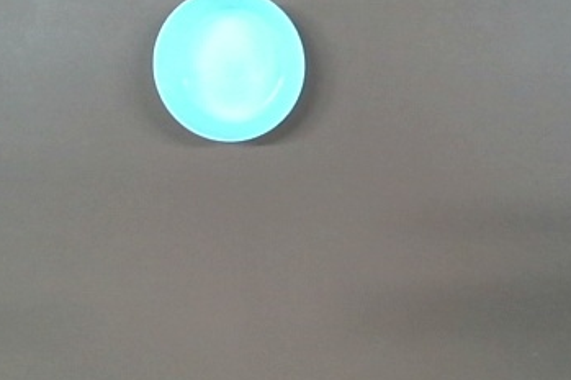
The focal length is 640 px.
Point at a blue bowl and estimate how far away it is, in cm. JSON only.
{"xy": [228, 51], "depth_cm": 53.5}
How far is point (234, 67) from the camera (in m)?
0.538
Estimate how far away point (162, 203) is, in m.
0.567
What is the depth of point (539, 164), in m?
0.561
